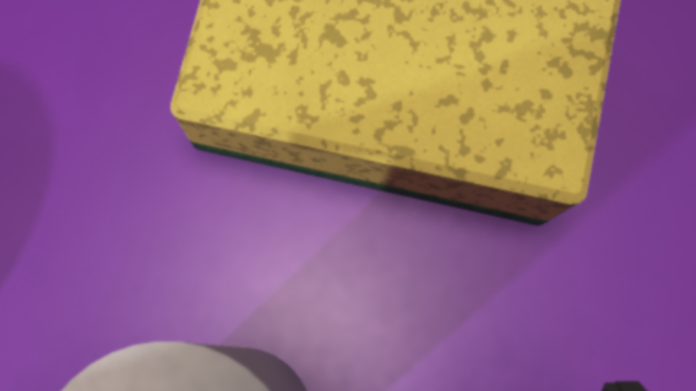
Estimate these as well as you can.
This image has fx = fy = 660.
(1) The sponge @ (402, 54): how far in front of the fingers, along the direction the hand points, in cm?
Solution: 8.0 cm.
(2) Where is the sponge @ (402, 54) left-right relative to the gripper fingers, and how far, in cm?
Solution: Right by 2.7 cm.
(3) Gripper pointing at the point at (455, 168) with under 2.6 cm of offset from its axis? Write 1 for yes and 0 for no.
Solution: 0
(4) How far in front of the tool tip does the point at (455, 168) sit along the tool axis, ignoring sideways offset, in cm?
Solution: 6.0 cm.
